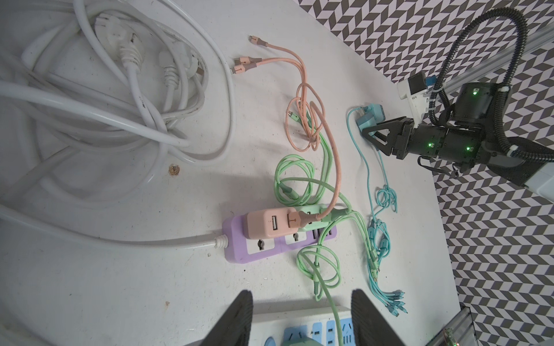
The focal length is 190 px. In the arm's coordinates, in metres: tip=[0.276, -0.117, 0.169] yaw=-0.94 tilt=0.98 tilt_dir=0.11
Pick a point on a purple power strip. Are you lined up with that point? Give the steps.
Purple power strip: pixel (237, 255)
Spot straight below the gripper: (213, 281)
Offset right in the picture: about 0.014 m
Offset up in the picture: about 0.024 m
Picture right, in the arm's axes = (cos(yaw), sin(yaw)) = (cos(-0.94), sin(-0.94)) = (0.590, -0.808)
Picture up, in the arm's axes = (-sin(yaw), cos(yaw)) = (0.808, 0.590)
Move = offset right * picture right + offset up * picture up = 0.014 * (0.590, -0.808) + 0.024 * (0.808, 0.590) = (0.028, 0.003) m
Target = tip + move = (0.276, -0.117) + (0.028, 0.003) = (0.304, -0.114) m
Length of the move = sqrt(0.028^2 + 0.003^2) = 0.028 m
Lined up (within 0.02 m)? 0.028 >= 0.02, so no
